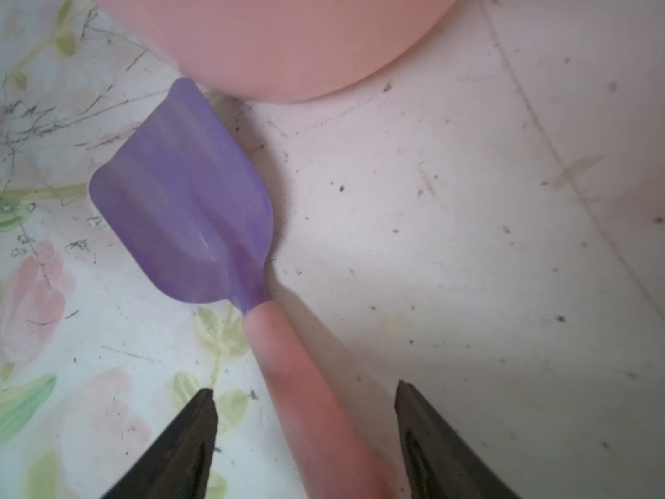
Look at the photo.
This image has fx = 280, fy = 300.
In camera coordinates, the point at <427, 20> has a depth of 10.2 cm.
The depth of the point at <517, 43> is 11.4 cm.
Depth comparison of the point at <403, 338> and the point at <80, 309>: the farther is the point at <80, 309>.
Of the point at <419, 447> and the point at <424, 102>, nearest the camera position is the point at <419, 447>.
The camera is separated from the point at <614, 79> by 10.6 cm.
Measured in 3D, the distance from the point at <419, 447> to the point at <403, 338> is 3.5 cm.
